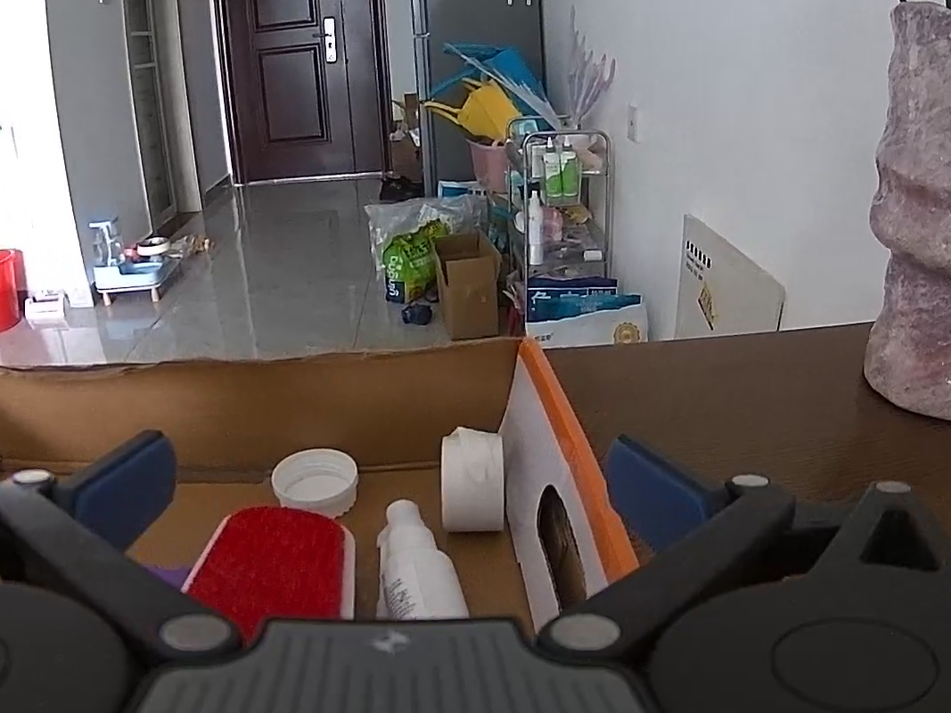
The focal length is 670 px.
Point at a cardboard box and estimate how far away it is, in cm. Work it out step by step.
Location: (468, 263)
Edges: (439, 288), (497, 282)
Size in pixels = √((497 - 439)² + (288 - 282)²) = 58 px
Actual size ≈ 18.9 cm
Distance from the camera = focal length × actual size / size in pixels = 670 × 18.9 / 58 = 218.3 cm
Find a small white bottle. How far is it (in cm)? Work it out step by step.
Location: (536, 207)
Edges: (535, 184), (535, 265)
Size in pixels = 265 - 184 = 81 px
Actual size ≈ 23.2 cm
Distance from the camera = focal length × actual size / size in pixels = 670 × 23.2 / 81 = 191.9 cm
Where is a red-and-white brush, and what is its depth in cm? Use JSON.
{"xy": [269, 561], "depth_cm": 20.6}
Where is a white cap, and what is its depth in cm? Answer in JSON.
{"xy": [309, 480], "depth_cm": 30.2}
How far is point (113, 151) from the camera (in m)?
2.950
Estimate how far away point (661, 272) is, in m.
1.453
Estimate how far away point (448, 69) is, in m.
2.693
